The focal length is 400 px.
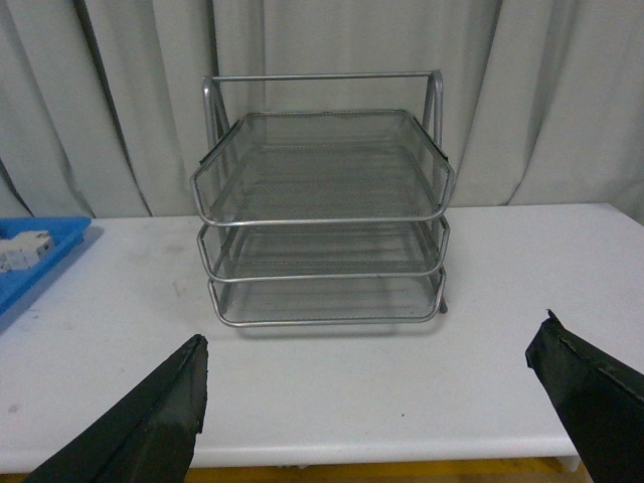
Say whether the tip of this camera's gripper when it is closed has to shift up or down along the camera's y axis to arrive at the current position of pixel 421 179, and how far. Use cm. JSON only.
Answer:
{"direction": "up", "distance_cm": 10.3}

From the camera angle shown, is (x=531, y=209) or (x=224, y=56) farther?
(x=531, y=209)

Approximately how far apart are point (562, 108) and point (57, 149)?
0.83 m

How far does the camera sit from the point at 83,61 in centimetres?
59.5

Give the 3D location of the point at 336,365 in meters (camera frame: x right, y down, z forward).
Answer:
(0.015, 0.129, 0.432)

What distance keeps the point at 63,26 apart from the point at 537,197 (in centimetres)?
80.1

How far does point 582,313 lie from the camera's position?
0.49 meters

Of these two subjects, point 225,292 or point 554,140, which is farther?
point 554,140

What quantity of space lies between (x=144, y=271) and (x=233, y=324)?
0.778 feet

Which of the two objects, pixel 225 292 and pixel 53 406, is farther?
pixel 225 292

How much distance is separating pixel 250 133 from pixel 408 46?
0.903 feet

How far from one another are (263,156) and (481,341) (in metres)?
0.45

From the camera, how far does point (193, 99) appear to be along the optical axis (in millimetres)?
615

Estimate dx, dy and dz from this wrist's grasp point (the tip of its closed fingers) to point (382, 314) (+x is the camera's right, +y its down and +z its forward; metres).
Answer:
(0.067, 0.062, 0.397)

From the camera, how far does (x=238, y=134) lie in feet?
1.99

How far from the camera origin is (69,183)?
71.5 centimetres

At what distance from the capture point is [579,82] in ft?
1.96

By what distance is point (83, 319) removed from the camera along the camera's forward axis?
514 mm

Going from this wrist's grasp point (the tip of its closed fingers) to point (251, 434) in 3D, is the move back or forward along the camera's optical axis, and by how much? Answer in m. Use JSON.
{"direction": "forward", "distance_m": 0.266}

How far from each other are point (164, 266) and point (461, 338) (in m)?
0.43

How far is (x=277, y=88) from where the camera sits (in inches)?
24.46

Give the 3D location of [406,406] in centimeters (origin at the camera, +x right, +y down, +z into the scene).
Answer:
(8.1, 15.4, 38.5)

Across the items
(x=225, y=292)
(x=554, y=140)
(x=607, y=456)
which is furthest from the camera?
(x=554, y=140)

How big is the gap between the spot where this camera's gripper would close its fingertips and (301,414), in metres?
0.32

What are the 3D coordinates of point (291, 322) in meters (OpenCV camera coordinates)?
(-0.035, 0.085, 0.447)

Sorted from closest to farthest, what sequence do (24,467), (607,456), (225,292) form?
1. (607,456)
2. (24,467)
3. (225,292)

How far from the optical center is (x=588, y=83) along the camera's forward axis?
0.60 m
